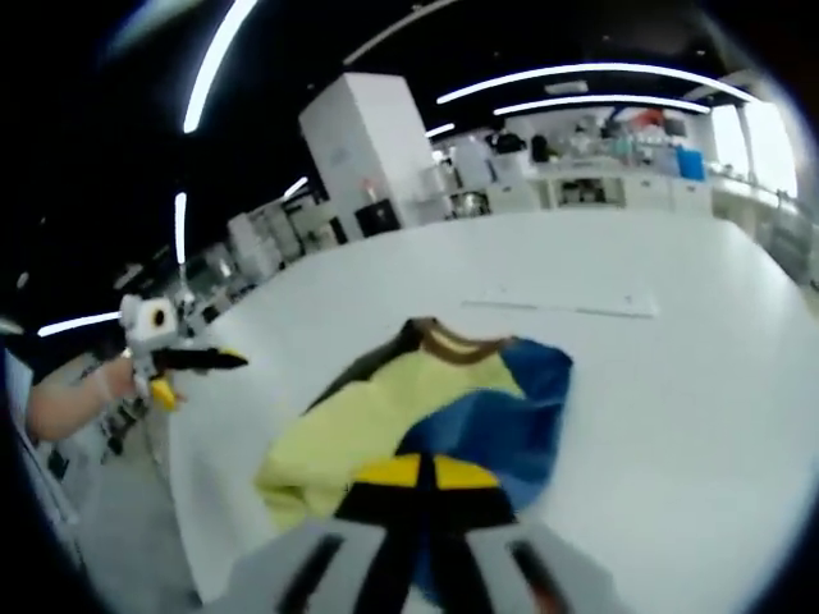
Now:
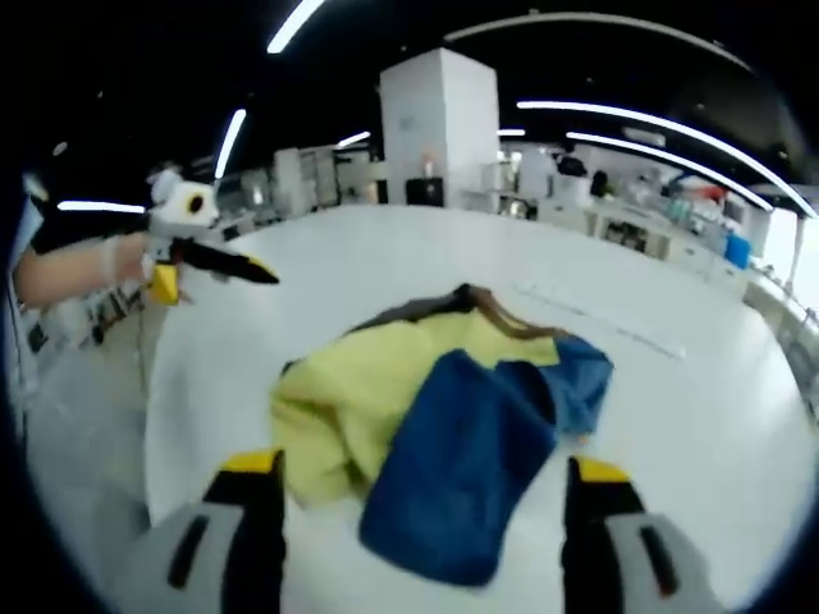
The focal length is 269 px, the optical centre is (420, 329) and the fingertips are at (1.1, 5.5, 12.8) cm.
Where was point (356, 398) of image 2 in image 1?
[320, 474]
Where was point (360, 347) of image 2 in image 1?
[317, 424]
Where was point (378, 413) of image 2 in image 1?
[338, 484]
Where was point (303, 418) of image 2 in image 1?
[288, 500]
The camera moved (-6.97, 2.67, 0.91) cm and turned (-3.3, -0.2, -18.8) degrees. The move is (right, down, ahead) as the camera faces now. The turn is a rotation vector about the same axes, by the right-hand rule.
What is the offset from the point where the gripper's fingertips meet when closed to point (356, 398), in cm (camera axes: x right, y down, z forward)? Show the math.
Same point in image 1: (320, 474)
Lens distortion: too large to triangulate
Depth by eye ≈ 17.9 cm
Right of the camera ≈ -4.4 cm
Down from the camera ≈ 4.8 cm
From the fingertips = (right, down, depth) - fingertips = (-4.4, 4.8, 17.9) - (1.1, 5.5, 12.8) = (-5.5, -0.7, 5.1) cm
Would the fingertips close on that exact spot? no
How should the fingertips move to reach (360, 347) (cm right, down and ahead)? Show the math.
Same point in image 1: (317, 424)
Lens distortion: too large to triangulate
Depth by eye ≈ 23.3 cm
Right of the camera = (x - centre x) * depth / focal length = (360 - 420) * 23.3 / 269 = -5.2 cm
Down from the camera = (y - centre y) * depth / focal length = (347 - 329) * 23.3 / 269 = 1.6 cm
From the fingertips = (right, down, depth) - fingertips = (-5.2, 1.6, 23.3) - (1.1, 5.5, 12.8) = (-6.3, -3.9, 10.5) cm
Would the fingertips close on that exact spot? no
